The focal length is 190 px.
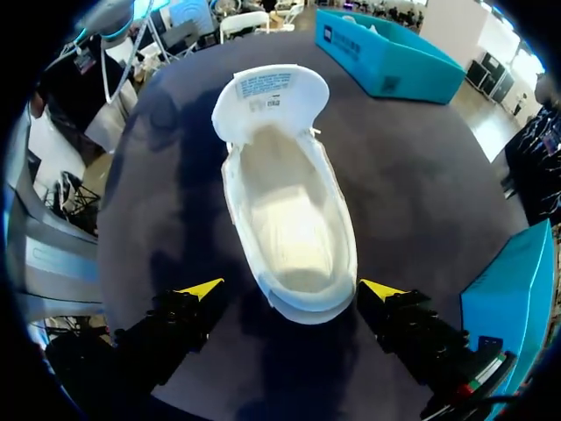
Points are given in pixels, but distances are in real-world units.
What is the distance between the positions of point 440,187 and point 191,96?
0.56 m

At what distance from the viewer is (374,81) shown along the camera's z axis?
269mm

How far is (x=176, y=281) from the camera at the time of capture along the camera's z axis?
0.672 ft

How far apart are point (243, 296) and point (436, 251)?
27.4 centimetres

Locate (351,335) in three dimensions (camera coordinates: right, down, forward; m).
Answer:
(0.071, 0.145, 0.182)

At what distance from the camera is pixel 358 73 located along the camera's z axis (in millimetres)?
303

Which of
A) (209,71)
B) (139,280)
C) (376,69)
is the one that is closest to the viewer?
(139,280)

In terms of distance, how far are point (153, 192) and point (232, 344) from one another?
0.875 feet

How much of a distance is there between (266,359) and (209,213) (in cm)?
20.6

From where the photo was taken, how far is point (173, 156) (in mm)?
269

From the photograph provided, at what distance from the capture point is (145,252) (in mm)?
217

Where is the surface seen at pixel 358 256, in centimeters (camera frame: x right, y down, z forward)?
(8.1, 5.0, 21.2)

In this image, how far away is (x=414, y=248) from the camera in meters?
0.21

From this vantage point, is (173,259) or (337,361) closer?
(337,361)

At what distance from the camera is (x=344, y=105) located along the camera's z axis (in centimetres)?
29.4

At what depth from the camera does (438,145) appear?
0.27 m

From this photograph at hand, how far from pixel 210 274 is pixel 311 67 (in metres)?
0.49

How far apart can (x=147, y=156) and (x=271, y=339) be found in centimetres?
39.3

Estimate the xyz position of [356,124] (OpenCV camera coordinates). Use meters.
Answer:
(0.110, -0.158, 0.278)

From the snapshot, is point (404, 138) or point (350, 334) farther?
point (404, 138)

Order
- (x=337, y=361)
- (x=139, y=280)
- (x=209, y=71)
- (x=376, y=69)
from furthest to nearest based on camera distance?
(x=209, y=71), (x=376, y=69), (x=139, y=280), (x=337, y=361)

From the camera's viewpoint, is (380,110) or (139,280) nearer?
(139,280)

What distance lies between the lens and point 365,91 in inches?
12.24
